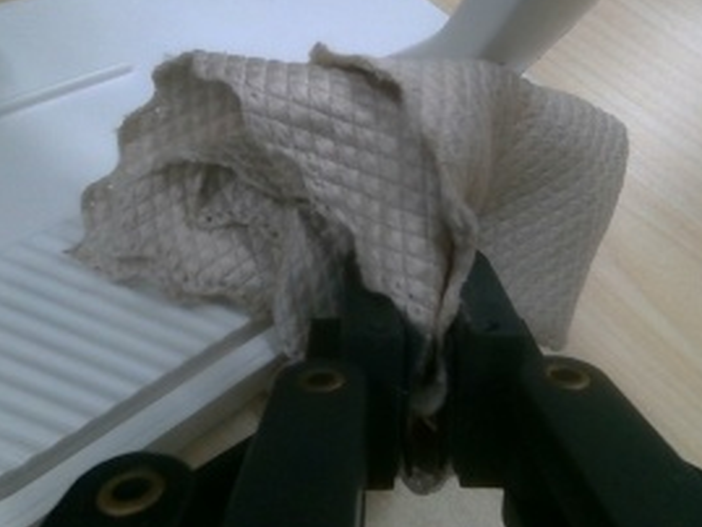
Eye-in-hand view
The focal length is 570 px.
Question: Let me know whether the surface at x=277, y=264 is farther from the camera than 0.06m. (yes/no)
Answer: yes

Question: So how far away from us is the surface at x=311, y=371 in this picture in meters? Digits only.
Answer: 0.071

Question: How far is the surface at x=194, y=204 from where the picture was taken in meters? Digits only.
Answer: 0.088

Question: In three-dimensional space, how far apart are the surface at x=473, y=144 and the surface at x=194, y=204 in meters? Digits only.
Answer: 0.043

Question: what is distance of the surface at x=512, y=290 to the camera
Answer in meters. Digits only.
Answer: 0.095

